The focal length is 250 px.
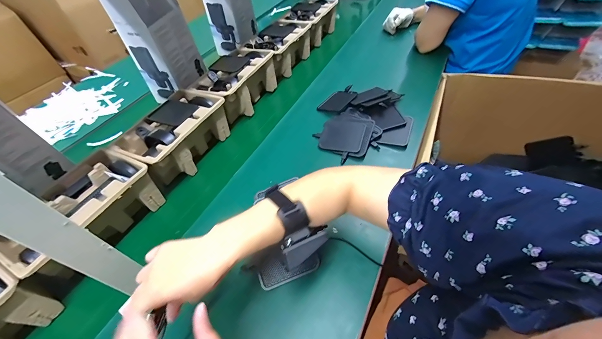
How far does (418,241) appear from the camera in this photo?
0.25 m

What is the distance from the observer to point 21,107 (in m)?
1.39

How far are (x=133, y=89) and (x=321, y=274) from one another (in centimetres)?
86.6

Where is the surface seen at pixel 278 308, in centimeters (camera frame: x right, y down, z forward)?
(-3.7, 22.8, 41.7)

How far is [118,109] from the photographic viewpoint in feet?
2.62

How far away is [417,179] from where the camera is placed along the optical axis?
27.2cm

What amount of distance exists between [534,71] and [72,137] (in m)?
1.91

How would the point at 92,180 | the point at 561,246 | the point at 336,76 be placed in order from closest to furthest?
the point at 561,246
the point at 92,180
the point at 336,76

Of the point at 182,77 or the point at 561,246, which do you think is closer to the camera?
the point at 561,246

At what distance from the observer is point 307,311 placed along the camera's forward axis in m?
0.42

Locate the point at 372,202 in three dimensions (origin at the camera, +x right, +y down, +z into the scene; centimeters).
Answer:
(9.1, 4.3, 32.7)

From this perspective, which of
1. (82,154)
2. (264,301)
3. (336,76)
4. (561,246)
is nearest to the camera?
(561,246)

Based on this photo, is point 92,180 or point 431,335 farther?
point 92,180

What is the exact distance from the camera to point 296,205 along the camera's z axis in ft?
1.07

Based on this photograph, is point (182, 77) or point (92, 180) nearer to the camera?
point (92, 180)

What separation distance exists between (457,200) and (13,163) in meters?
0.72

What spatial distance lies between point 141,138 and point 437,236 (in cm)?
59.1

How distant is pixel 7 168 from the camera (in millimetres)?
469

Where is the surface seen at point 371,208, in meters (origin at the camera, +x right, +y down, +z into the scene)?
(0.091, 0.051, 0.328)

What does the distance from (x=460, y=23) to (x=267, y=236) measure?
86.3 cm

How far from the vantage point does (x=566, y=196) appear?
7.12 inches

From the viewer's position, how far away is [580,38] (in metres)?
1.11

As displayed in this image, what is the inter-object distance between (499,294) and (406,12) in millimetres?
1037
